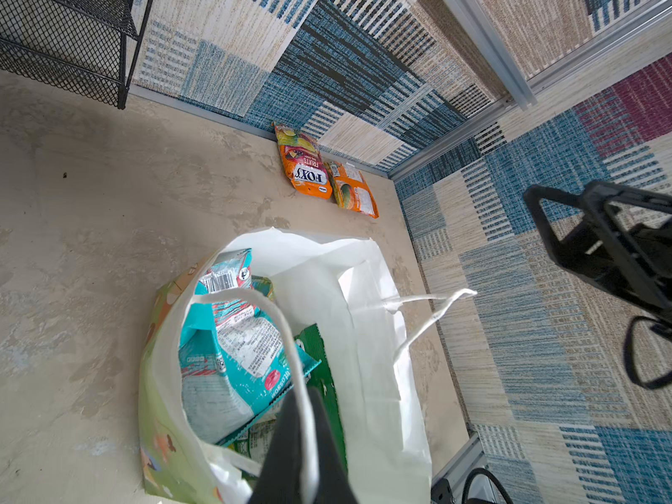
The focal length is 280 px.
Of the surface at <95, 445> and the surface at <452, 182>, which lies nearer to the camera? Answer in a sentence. Of the surface at <95, 445> and the surface at <452, 182>, the shallower in depth is the surface at <95, 445>.
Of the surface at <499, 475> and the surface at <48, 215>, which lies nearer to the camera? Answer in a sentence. Of the surface at <499, 475> and the surface at <48, 215>, the shallower in depth is the surface at <48, 215>.
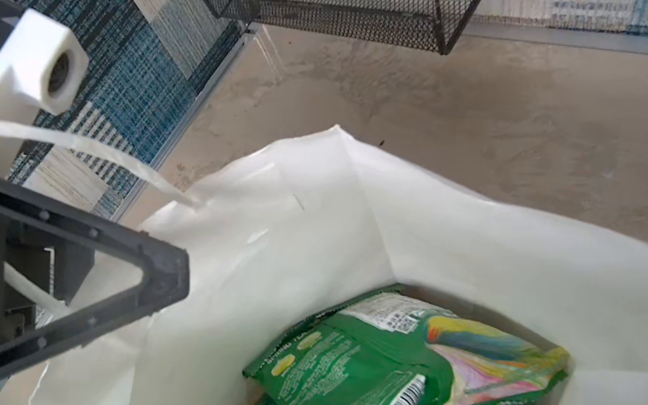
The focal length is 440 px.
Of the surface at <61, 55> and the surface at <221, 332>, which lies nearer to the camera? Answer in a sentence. Of the surface at <61, 55> and the surface at <221, 332>, the shallower in depth is the surface at <61, 55>.
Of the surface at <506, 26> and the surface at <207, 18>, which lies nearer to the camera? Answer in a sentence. Of the surface at <506, 26> and the surface at <207, 18>, the shallower in depth is the surface at <506, 26>.
